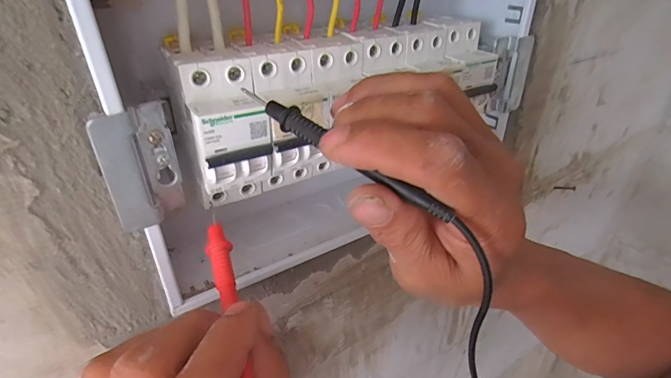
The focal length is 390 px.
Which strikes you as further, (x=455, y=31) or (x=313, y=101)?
(x=455, y=31)

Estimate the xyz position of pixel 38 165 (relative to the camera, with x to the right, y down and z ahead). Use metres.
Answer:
(-0.123, -0.010, 0.159)

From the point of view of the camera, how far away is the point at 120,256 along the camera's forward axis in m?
0.197

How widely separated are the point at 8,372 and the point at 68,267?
0.209 feet

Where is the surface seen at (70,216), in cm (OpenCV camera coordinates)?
(-12.0, 1.3, 17.5)

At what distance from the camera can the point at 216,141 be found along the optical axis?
190 millimetres

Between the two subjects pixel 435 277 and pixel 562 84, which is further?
pixel 562 84

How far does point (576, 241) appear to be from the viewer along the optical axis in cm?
58.5

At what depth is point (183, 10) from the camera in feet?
0.617

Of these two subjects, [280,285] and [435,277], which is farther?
[280,285]

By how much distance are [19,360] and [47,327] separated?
0.068ft

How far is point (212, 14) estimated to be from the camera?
19.8 centimetres

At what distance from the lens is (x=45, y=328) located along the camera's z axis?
191 mm

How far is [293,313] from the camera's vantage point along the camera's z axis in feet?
0.947

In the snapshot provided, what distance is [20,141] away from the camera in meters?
0.152

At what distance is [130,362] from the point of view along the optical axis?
0.138 meters

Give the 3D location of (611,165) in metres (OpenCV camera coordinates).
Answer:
(0.386, -0.033, 0.540)

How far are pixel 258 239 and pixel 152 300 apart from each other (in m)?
0.088

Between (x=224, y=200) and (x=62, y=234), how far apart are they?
8.2 centimetres

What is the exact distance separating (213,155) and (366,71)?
4.37 inches

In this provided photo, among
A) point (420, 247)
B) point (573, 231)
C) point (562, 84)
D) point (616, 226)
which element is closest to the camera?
point (420, 247)

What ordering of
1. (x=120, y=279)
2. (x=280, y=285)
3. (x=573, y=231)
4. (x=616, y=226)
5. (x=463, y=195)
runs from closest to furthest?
(x=463, y=195), (x=120, y=279), (x=280, y=285), (x=573, y=231), (x=616, y=226)

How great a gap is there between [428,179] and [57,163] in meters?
0.153
